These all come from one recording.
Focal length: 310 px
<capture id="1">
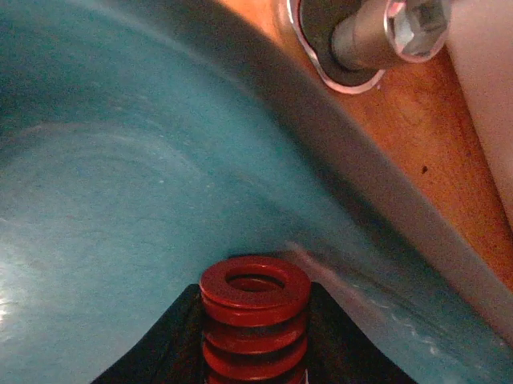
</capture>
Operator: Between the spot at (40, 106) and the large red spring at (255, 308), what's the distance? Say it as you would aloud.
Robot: seven centimetres
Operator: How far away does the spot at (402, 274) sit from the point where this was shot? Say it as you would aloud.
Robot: twelve centimetres
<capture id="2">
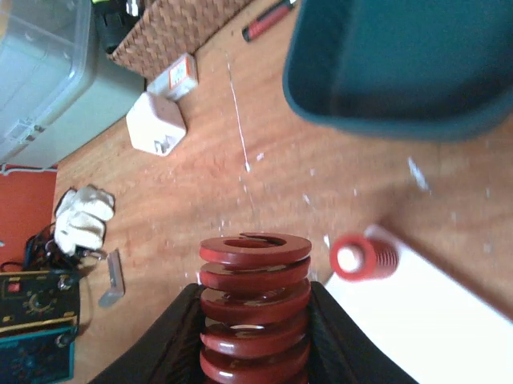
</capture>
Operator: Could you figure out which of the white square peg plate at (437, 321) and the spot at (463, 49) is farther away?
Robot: the spot at (463, 49)
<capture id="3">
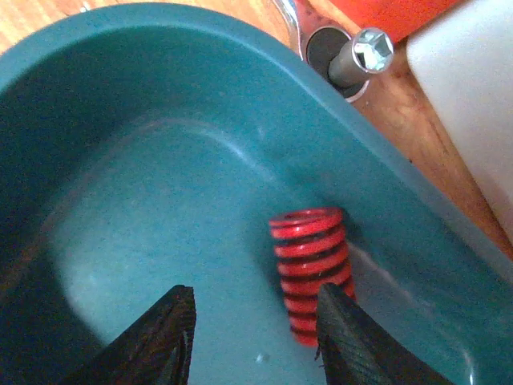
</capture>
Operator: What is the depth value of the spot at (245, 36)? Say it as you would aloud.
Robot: seven centimetres
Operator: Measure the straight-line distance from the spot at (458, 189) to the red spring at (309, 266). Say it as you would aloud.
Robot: ten centimetres
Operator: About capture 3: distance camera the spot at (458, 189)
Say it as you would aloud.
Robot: sixteen centimetres
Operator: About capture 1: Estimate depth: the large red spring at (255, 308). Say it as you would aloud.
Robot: seven centimetres
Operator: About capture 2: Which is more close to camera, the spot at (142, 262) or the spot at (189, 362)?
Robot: the spot at (189, 362)
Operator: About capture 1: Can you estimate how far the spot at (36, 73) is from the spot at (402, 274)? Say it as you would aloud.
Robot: thirteen centimetres
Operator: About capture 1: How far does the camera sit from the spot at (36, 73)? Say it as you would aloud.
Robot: seven centimetres
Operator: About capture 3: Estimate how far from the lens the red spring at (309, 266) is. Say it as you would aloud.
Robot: twelve centimetres
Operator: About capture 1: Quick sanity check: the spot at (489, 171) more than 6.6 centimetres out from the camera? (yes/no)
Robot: yes
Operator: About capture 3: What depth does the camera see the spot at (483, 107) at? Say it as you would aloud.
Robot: thirteen centimetres
